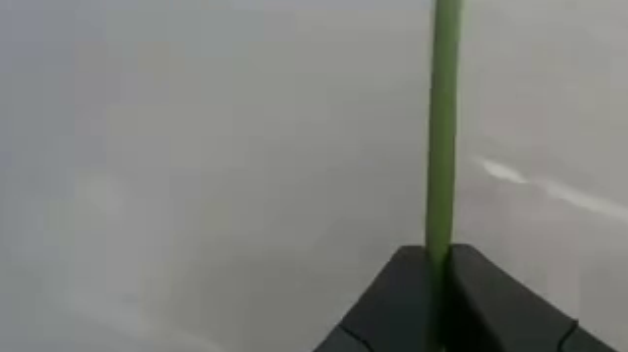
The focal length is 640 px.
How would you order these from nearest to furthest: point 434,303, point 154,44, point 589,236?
point 434,303
point 589,236
point 154,44

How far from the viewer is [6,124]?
0.535 feet

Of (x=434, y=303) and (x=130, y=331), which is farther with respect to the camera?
(x=130, y=331)

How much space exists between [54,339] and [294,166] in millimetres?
70

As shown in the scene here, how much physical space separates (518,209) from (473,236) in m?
0.012

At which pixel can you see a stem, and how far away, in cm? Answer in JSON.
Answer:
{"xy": [447, 38], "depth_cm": 14.4}

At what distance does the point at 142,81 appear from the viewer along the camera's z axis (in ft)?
0.516

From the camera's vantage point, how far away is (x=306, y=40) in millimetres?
151

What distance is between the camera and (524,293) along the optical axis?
0.269ft

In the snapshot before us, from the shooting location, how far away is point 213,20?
15.5 centimetres

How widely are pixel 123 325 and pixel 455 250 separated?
0.292 ft

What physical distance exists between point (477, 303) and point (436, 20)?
8.3cm

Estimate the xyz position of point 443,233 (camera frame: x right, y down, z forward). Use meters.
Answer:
(0.029, 0.013, 0.142)

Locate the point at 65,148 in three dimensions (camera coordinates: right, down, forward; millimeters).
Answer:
(-59, -7, 160)

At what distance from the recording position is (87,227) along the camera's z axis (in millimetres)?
158

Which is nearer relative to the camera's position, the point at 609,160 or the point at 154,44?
the point at 609,160

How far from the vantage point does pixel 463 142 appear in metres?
0.143

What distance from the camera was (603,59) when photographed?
0.138 meters
